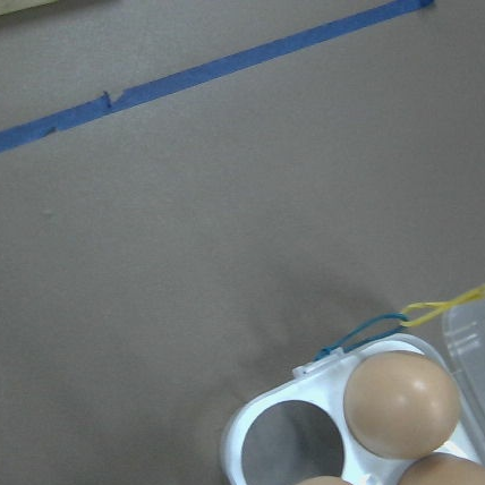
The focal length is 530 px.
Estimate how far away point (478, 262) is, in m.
0.287
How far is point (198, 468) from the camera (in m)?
0.225
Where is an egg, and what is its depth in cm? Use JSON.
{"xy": [402, 408], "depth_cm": 19.8}
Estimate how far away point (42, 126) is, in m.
0.250
